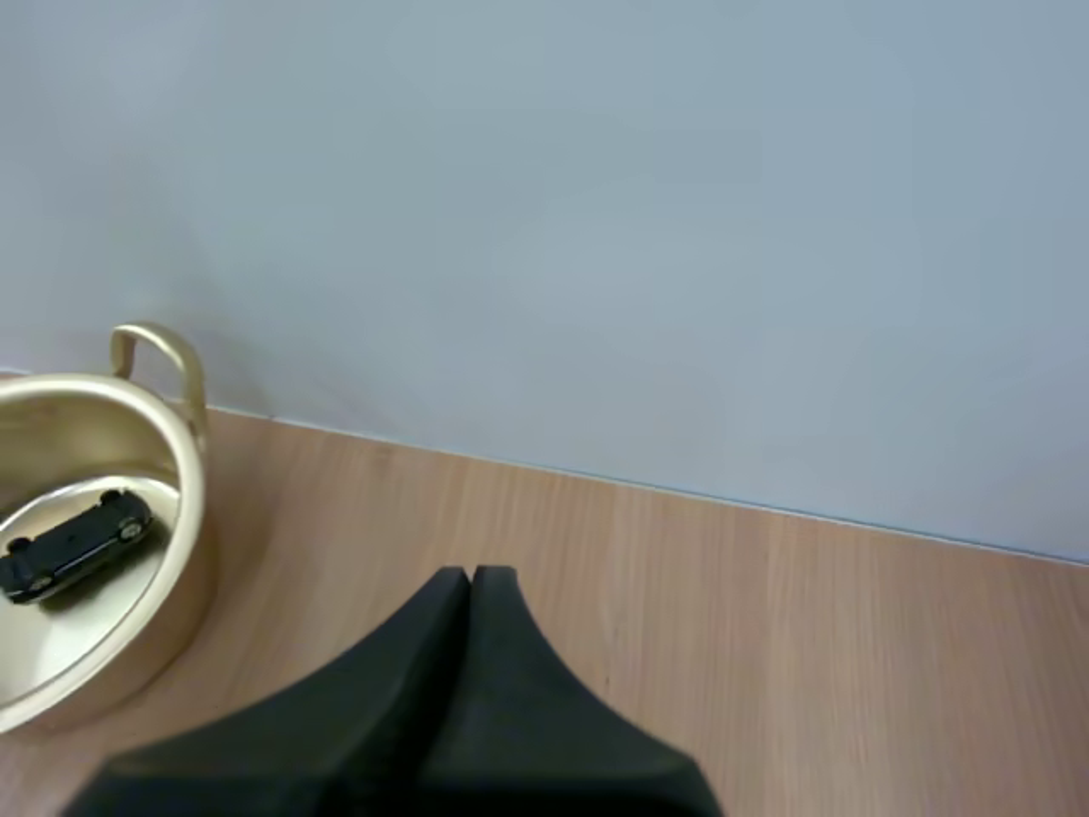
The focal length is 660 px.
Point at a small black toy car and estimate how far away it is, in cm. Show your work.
Position in the image: (43, 565)
Edges: (61, 523), (88, 574)
Apparent span = sqrt((88 - 61)^2 + (574 - 523)^2) = 58 px
Real span: about 2.7 cm
Depth = focal length * real span / apparent span = 660 * 2.7 / 58 = 30.7 cm
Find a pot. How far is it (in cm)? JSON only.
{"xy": [80, 434], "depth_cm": 31.8}
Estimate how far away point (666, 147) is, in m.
0.192
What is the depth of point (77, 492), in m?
0.339
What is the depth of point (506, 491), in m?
0.363
